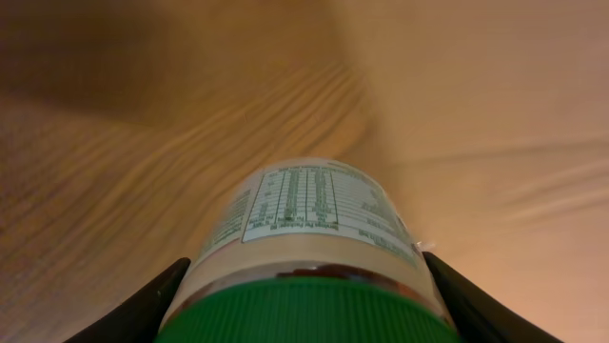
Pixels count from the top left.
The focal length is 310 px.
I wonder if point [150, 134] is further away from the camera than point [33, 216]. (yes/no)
yes
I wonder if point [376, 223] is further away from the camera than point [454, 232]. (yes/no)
no
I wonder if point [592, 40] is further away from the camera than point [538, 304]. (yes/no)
no
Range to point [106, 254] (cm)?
approximately 18.5 cm
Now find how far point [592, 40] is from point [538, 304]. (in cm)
approximately 36.6 cm
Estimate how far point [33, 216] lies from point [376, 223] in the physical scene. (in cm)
approximately 18.3 cm
